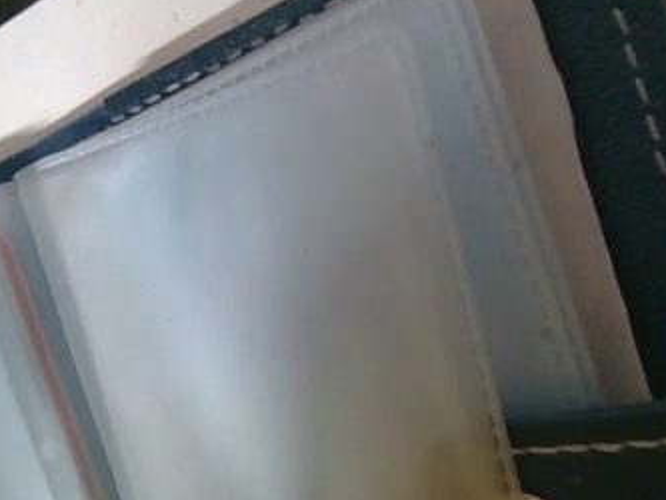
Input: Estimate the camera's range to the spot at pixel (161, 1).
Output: Roughly 0.094 m.
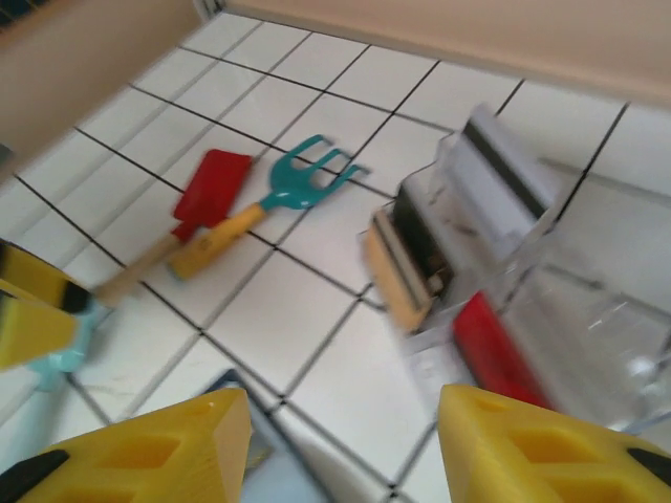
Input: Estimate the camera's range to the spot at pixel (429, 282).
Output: Roughly 0.278 m.
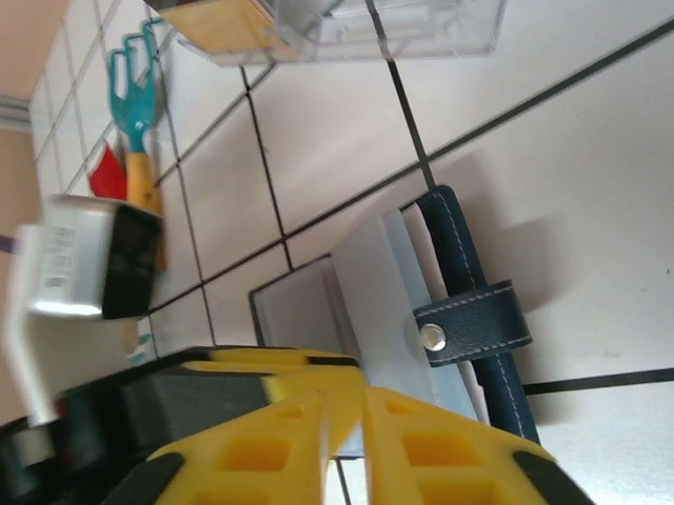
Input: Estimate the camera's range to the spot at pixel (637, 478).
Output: Roughly 0.133 m.
